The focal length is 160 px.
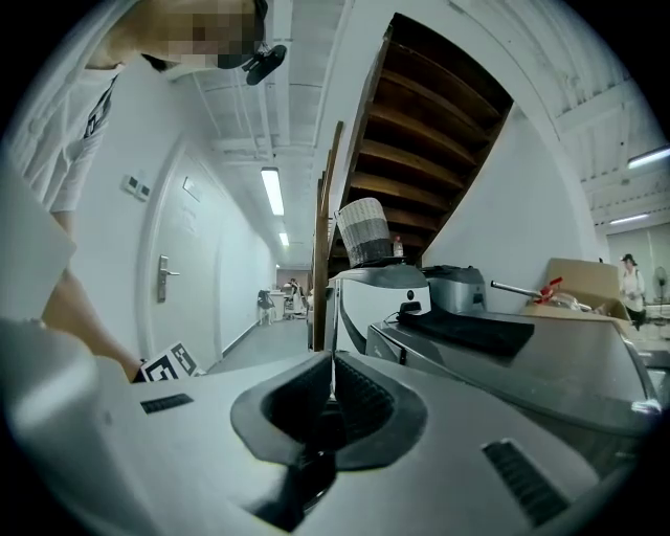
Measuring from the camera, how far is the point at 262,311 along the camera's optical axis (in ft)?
11.440

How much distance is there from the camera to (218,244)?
5.385ft

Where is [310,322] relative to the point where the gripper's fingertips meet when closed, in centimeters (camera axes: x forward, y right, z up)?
(196.2, -32.5, -63.7)

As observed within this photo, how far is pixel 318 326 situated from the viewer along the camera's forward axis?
1765 millimetres

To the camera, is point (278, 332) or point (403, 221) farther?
point (278, 332)

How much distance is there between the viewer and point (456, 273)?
1.033 meters

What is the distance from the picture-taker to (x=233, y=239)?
208.2cm

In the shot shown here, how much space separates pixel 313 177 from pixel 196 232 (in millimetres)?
1647

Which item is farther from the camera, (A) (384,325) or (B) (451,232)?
(B) (451,232)

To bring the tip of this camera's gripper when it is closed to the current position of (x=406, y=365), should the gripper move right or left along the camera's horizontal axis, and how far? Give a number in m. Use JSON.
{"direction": "right", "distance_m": 0.145}

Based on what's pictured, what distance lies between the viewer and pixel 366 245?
100.4 centimetres

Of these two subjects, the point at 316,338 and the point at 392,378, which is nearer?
the point at 392,378

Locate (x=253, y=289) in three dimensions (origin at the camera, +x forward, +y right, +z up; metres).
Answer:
(3.095, -1.702, -0.365)

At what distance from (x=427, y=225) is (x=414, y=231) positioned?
17.8 centimetres

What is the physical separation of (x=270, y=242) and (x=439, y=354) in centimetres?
423.9

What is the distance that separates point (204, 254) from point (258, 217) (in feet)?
6.724

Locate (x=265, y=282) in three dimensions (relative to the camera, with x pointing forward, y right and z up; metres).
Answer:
(4.152, -1.922, -0.277)

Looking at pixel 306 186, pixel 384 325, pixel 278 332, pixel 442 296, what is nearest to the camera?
pixel 384 325

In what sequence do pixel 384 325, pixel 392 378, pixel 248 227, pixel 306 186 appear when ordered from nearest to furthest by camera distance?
pixel 392 378
pixel 384 325
pixel 306 186
pixel 248 227

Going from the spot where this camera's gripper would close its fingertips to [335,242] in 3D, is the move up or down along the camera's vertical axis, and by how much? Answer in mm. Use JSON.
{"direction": "up", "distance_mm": 368}

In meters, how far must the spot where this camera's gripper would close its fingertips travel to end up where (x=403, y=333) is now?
0.335

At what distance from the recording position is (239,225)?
7.345ft

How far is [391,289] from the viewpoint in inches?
29.83

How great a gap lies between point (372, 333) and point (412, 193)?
4.684 ft

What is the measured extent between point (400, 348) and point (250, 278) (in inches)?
124.98

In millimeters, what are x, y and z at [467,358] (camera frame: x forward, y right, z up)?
(194, 218, -142)

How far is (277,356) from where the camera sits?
196.1 cm
